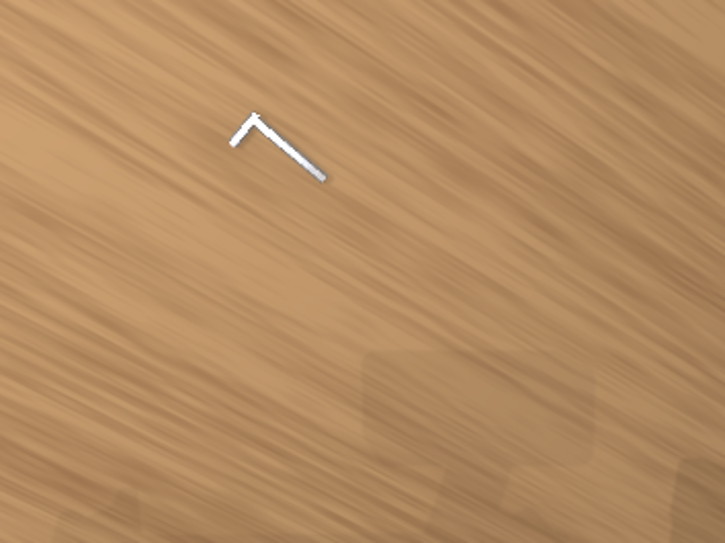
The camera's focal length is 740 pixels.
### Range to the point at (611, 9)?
34.3 cm

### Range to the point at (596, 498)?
41.7 cm

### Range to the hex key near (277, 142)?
33.4 cm

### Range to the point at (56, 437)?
36.4 cm

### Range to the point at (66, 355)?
35.3 cm

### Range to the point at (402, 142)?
34.7 cm

